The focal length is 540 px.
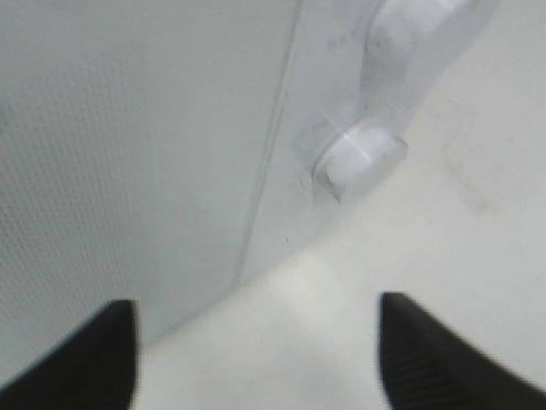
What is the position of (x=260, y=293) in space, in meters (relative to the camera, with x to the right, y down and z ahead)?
(-0.007, 0.050, 0.307)

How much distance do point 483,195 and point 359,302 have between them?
0.12m

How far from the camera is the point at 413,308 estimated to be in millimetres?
110

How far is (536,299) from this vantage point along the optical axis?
0.33 metres

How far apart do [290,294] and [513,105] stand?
0.24m

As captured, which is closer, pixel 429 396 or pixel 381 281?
pixel 429 396

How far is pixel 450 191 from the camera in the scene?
1.196 feet

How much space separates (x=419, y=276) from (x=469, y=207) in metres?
0.07

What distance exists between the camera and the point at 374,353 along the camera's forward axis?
29.9cm

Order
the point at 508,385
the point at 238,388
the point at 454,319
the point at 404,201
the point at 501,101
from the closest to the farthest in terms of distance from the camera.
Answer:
the point at 508,385
the point at 238,388
the point at 454,319
the point at 404,201
the point at 501,101

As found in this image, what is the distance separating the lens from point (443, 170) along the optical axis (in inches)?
14.70

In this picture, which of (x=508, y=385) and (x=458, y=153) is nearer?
(x=508, y=385)

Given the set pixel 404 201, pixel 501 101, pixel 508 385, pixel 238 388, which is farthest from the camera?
pixel 501 101

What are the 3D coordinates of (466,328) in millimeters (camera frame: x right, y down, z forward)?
(110, 70, 313)

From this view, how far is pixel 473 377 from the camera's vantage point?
0.08 meters

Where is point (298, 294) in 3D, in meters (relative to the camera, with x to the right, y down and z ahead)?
(0.015, 0.051, 0.310)

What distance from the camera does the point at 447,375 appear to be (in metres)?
0.09

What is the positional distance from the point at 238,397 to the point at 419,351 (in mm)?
198

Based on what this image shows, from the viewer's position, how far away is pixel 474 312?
32.0 centimetres

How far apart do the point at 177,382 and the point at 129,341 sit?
6.87 inches

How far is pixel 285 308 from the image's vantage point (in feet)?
1.00

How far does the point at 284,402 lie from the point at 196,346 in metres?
0.05

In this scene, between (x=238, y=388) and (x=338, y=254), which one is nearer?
(x=238, y=388)
